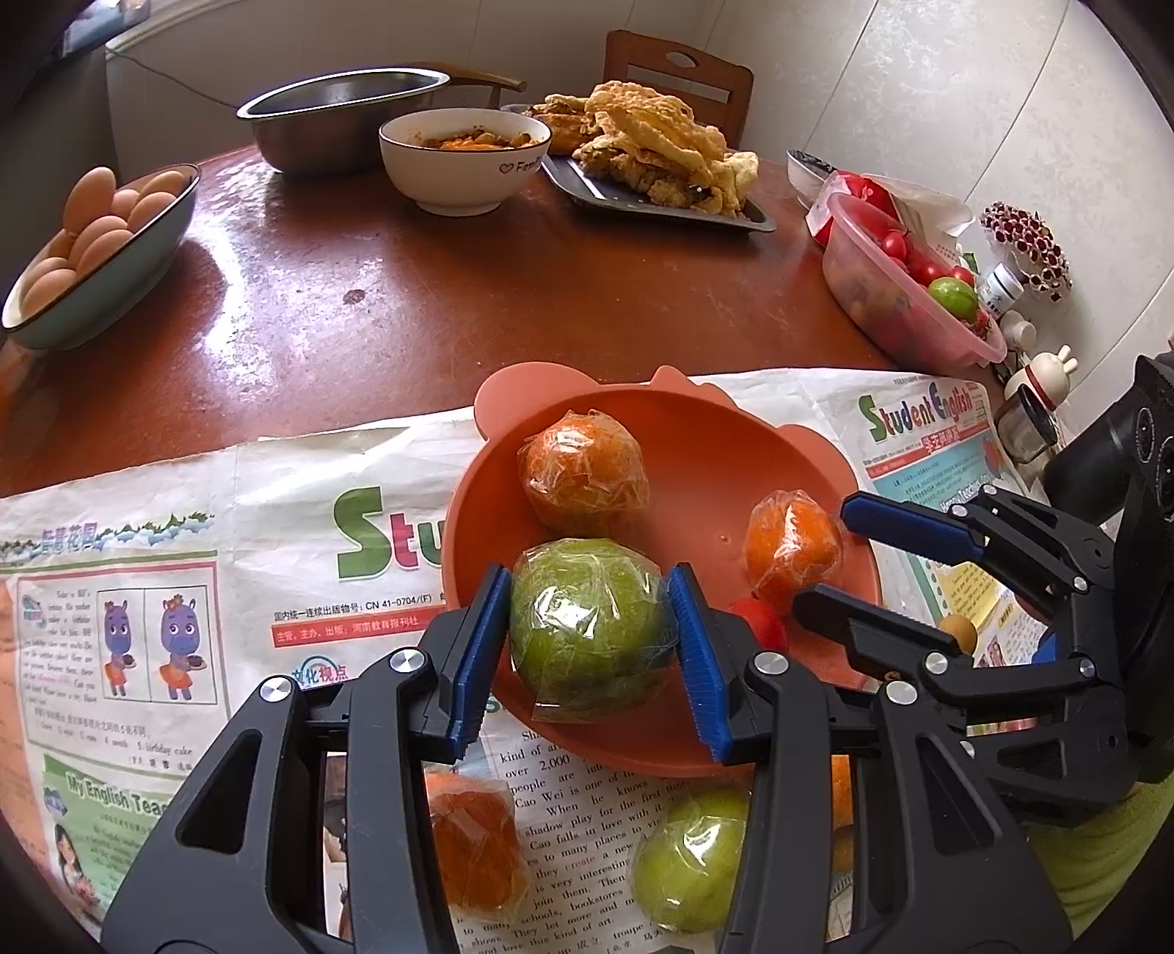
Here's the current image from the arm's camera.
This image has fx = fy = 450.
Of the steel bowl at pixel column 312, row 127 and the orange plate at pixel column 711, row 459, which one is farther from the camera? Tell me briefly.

Looks like the steel bowl.

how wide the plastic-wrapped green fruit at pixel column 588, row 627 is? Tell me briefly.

Something like 3.6 cm.

